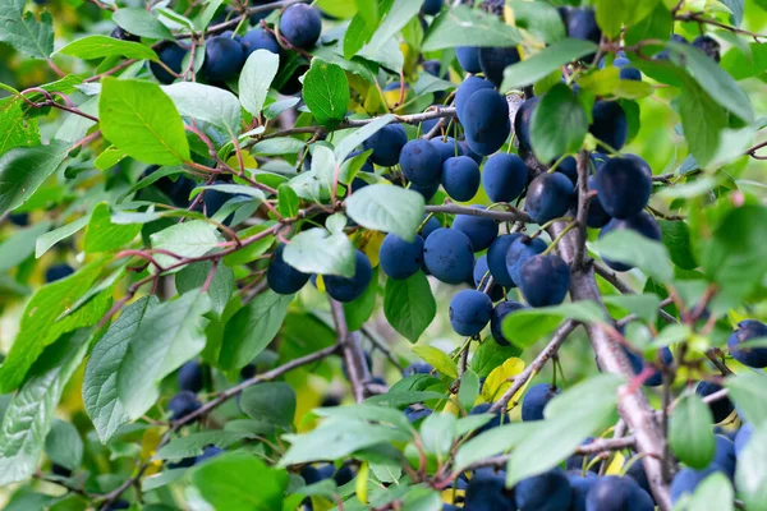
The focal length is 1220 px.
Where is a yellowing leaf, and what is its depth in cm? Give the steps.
Location: (501, 380)
Opposite edges: (485, 400), (519, 359)
Size in the image = √((519 − 485)² + (400 − 359)²) = 53 px
Actual size ≈ 2.5 cm
Depth = focal length × actual size / size in the image = 1220 × 2.5 / 53 = 57.5 cm
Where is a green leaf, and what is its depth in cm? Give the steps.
Location: (108, 371)
Opposite edges: (99, 437), (139, 298)
Size in the image = √((139 − 99)² + (437 − 298)²) = 145 px
Actual size ≈ 6.2 cm
Depth = focal length × actual size / size in the image = 1220 × 6.2 / 145 = 52.2 cm
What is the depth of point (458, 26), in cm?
44.8
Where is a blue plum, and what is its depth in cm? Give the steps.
Location: (449, 256)
Opposite edges: (436, 230), (462, 281)
Size in the image = √((462 − 436)² + (281 − 230)²) = 57 px
Actual size ≈ 2.6 cm
Depth = focal length × actual size / size in the image = 1220 × 2.6 / 57 = 55.6 cm
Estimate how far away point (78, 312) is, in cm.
49.8
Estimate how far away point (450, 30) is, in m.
0.447
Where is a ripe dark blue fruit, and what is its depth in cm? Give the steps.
Location: (486, 122)
Opposite edges: (486, 88), (486, 155)
Size in the image = 155 − 88 = 67 px
Actual size ≈ 2.9 cm
Depth = focal length × actual size / size in the image = 1220 × 2.9 / 67 = 52.8 cm
